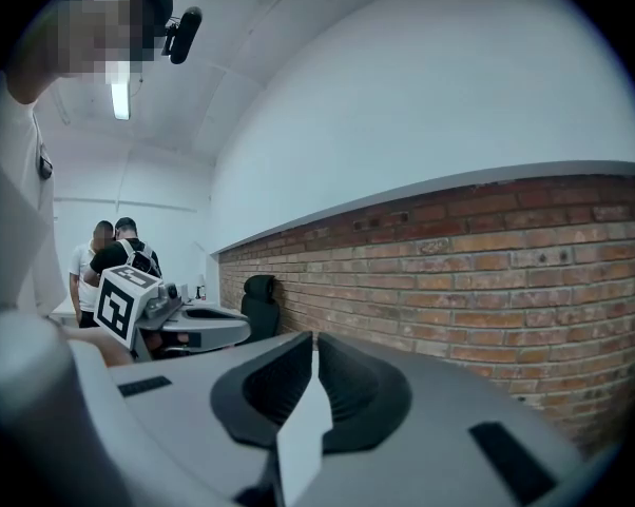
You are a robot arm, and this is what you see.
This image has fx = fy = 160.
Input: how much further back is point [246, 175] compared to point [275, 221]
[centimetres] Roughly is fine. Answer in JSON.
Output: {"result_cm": 34}
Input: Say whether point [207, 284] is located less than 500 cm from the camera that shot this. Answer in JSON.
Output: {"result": true}
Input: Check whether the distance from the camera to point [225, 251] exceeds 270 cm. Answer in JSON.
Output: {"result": false}
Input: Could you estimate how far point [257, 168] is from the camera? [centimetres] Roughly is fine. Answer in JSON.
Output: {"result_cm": 103}
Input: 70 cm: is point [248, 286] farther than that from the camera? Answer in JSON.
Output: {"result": true}
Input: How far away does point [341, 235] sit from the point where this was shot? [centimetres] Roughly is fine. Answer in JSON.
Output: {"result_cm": 72}
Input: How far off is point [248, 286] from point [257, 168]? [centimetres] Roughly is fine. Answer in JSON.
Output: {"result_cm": 85}
